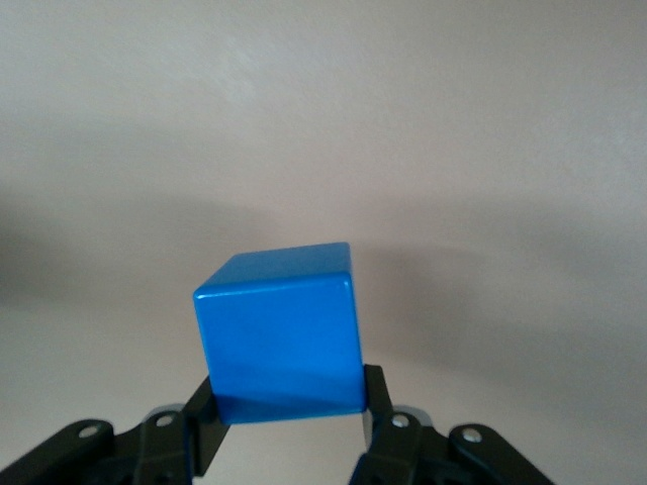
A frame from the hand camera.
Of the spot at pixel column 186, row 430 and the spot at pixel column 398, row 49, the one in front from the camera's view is the spot at pixel column 186, row 430.
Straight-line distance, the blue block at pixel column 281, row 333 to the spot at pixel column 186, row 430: 39 mm.
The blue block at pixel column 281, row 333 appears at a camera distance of 128 mm.
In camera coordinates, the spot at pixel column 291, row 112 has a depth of 255 mm.
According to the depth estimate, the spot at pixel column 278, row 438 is 325 mm from the camera.
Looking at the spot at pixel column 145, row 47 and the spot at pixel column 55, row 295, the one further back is the spot at pixel column 55, row 295.
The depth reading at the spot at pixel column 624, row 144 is 230 mm.
